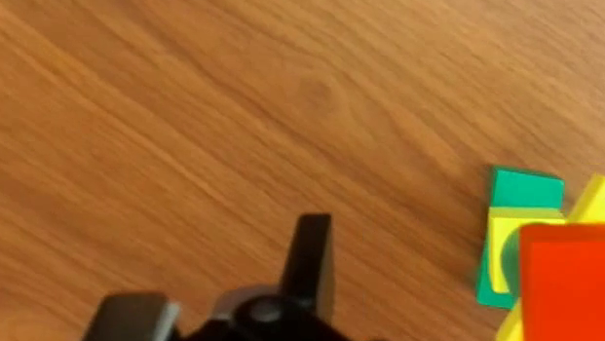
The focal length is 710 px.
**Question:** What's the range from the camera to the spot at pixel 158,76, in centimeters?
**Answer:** Approx. 36.3 centimeters

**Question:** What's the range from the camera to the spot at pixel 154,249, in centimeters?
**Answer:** Approx. 37.4 centimeters

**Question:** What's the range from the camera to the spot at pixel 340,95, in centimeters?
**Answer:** Approx. 34.8 centimeters

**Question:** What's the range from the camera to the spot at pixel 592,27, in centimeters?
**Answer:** Approx. 32.2 centimeters

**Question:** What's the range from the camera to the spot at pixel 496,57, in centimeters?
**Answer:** Approx. 33.2 centimeters

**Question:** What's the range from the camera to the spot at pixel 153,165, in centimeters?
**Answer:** Approx. 36.9 centimeters

